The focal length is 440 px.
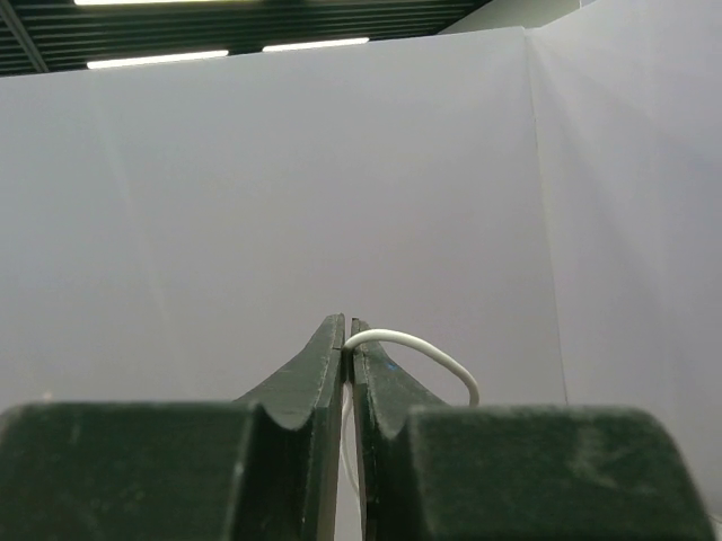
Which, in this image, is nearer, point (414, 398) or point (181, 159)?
point (414, 398)

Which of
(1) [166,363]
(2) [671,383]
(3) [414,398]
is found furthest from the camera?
(2) [671,383]

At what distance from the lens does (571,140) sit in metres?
0.892

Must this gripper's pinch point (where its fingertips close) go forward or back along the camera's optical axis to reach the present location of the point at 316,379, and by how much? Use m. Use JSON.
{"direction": "back", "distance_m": 0.059}

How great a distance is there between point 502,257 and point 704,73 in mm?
452

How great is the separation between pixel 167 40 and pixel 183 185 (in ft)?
11.002

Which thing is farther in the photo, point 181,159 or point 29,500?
point 181,159

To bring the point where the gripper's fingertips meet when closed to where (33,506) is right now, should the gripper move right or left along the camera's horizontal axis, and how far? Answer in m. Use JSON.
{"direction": "left", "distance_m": 0.020}

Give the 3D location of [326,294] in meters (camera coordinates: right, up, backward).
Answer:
(-0.046, -0.037, -0.803)

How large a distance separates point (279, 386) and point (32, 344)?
705 mm

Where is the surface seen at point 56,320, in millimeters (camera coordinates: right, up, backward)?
(-430, -67, -637)

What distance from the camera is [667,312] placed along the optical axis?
82.1 centimetres

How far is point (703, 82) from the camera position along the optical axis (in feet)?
2.205

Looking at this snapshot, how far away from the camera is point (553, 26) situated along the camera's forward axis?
86.1 cm

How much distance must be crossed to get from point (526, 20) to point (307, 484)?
13.902 ft

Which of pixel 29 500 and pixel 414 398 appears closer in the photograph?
pixel 29 500

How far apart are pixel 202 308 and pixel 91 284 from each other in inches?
6.42

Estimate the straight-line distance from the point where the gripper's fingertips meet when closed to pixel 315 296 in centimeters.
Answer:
65.0

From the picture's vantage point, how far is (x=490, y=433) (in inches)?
1.28

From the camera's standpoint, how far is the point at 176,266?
697mm

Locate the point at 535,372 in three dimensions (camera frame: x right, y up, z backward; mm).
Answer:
(434, -232, -1043)

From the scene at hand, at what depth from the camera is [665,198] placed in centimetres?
76.6

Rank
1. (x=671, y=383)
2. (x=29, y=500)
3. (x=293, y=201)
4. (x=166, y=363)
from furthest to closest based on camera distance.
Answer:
(x=671, y=383) > (x=293, y=201) > (x=166, y=363) > (x=29, y=500)

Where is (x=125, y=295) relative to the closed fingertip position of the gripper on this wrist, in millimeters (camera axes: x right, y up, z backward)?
(-344, -15, -523)

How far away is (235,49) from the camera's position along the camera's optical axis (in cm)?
377.6

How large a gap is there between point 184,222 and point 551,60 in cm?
77.5

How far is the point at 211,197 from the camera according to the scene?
0.708m
